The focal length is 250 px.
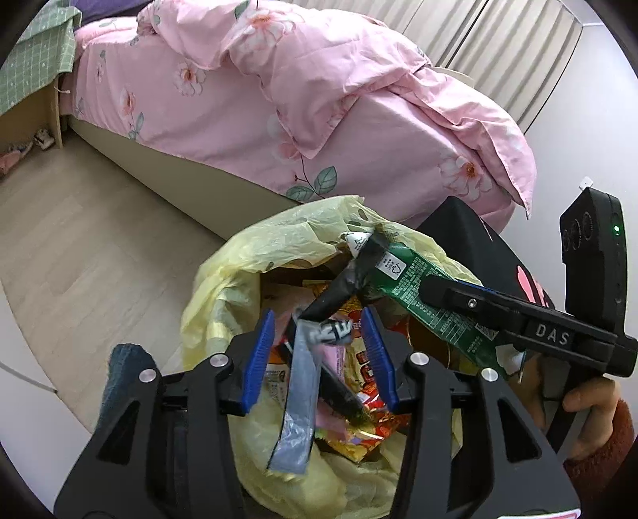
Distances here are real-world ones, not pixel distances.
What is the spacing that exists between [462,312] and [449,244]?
197 mm

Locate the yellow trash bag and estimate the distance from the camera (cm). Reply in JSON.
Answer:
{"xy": [247, 256], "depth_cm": 13.3}

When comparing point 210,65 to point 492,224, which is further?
point 492,224

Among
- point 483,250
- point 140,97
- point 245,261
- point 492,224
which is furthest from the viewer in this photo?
point 140,97

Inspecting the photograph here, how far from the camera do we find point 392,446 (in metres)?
0.136

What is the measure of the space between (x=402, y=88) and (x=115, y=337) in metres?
0.868

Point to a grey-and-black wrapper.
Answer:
(303,383)

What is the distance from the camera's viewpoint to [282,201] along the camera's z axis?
52.9 centimetres

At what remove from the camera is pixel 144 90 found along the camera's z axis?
0.435m

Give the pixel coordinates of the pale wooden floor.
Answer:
(80, 232)

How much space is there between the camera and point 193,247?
70.2 cm

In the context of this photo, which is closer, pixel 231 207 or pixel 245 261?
pixel 245 261

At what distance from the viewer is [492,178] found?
1.114 ft

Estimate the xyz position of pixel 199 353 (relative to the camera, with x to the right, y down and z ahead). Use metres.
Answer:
(-0.060, 0.050, 0.108)

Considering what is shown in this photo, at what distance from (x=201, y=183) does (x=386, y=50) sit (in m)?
0.544

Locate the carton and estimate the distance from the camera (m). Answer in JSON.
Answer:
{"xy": [403, 280], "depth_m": 0.157}

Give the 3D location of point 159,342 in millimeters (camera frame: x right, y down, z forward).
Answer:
(-407, 227, 511)

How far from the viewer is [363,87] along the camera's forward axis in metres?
0.324

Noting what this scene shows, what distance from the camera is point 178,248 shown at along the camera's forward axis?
2.228ft

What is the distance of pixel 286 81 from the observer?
11.30 inches

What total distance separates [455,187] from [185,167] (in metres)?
0.644
